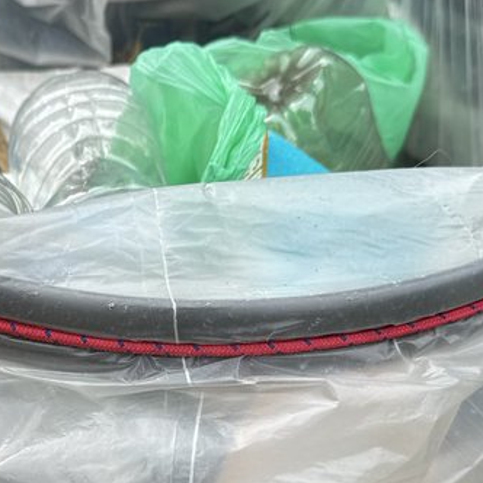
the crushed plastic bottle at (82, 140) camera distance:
92.6 cm
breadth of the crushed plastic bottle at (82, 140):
6.4 cm
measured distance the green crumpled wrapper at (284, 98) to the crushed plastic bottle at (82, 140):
12.3 cm
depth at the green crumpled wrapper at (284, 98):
96.9 cm
